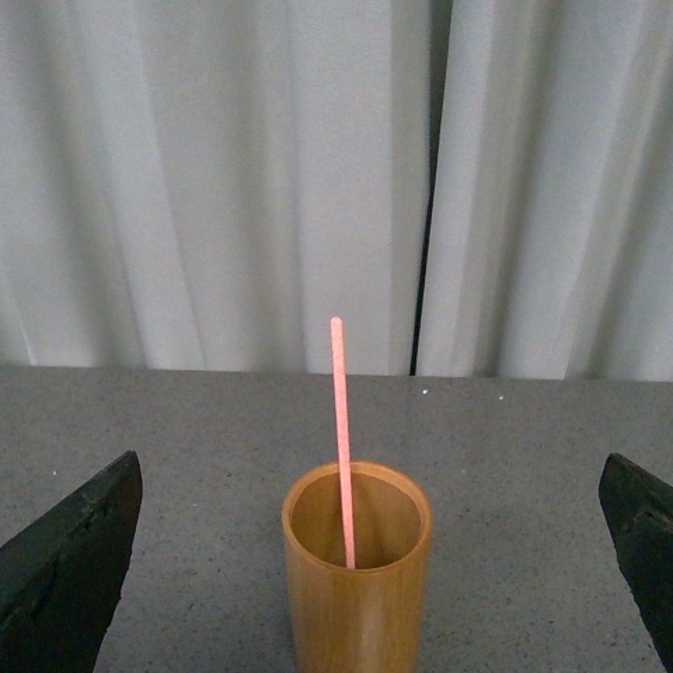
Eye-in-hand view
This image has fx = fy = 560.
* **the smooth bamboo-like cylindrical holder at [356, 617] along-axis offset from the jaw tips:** 0.10 metres
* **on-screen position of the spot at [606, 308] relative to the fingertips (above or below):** above
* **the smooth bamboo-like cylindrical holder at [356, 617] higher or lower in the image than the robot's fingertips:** lower
